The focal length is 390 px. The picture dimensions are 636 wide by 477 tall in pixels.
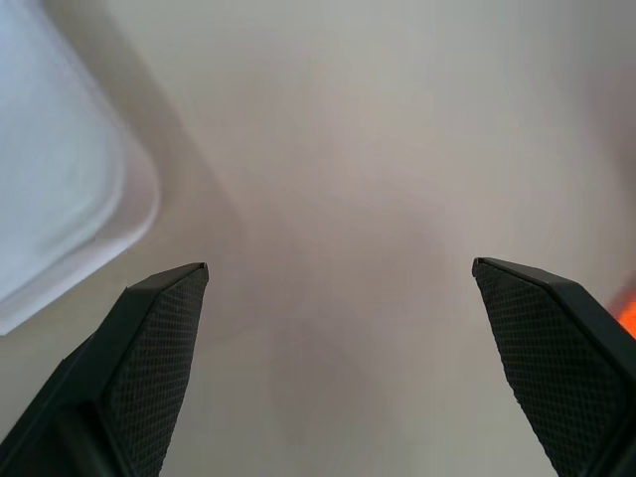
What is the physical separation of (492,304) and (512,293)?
0.44 inches

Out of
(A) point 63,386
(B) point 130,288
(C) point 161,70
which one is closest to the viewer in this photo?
(A) point 63,386

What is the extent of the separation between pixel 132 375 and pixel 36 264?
63mm

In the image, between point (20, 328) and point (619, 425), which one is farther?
point (20, 328)

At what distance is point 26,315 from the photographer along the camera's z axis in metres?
0.10

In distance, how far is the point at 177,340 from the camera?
8.0cm

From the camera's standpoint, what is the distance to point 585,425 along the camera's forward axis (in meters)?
0.06

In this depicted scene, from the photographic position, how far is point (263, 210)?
124 millimetres

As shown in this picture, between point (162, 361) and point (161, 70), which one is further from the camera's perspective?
point (161, 70)

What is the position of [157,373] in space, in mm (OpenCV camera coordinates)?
(-28, 24, 70)

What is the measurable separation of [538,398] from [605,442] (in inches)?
0.60

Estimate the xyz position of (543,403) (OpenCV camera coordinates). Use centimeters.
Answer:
(4.3, 3.1, 7.2)

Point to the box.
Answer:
[60,198]

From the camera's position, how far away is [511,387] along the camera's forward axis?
0.08 metres

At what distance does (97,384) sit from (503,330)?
80 millimetres

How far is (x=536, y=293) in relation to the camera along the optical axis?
73 millimetres

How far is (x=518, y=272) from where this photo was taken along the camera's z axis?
0.263ft

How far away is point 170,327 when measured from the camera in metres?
0.07
